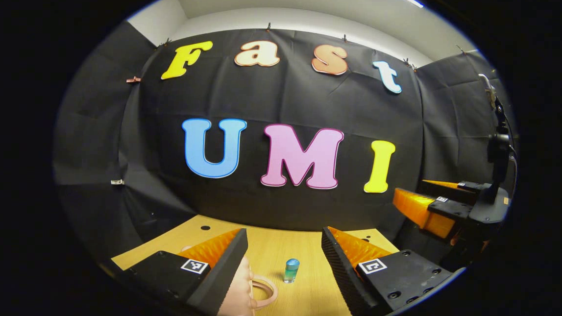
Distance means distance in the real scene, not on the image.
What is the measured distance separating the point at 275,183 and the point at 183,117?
61.0 cm

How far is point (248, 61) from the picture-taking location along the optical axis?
0.688m

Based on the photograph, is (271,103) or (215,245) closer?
(215,245)

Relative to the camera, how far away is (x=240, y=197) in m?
0.751

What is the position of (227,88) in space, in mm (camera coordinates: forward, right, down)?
(695, -275, -394)

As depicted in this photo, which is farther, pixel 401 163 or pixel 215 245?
pixel 401 163

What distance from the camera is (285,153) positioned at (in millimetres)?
716

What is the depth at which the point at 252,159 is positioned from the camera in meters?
0.723

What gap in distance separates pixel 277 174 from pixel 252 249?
0.417 m

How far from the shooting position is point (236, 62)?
2.250ft

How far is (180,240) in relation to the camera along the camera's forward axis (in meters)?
0.529

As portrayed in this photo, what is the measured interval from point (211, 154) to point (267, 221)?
1.577 ft

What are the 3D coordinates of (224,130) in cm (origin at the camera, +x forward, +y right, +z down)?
(70.8, -26.9, -14.6)

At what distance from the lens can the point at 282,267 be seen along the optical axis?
18.74 inches

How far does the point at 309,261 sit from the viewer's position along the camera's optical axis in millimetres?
520

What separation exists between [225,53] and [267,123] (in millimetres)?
563

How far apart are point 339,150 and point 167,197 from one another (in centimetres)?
101.9

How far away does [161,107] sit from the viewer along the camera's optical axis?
685 millimetres

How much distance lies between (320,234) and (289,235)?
0.170 meters

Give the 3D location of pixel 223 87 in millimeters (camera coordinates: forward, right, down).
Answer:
(693, -294, -402)
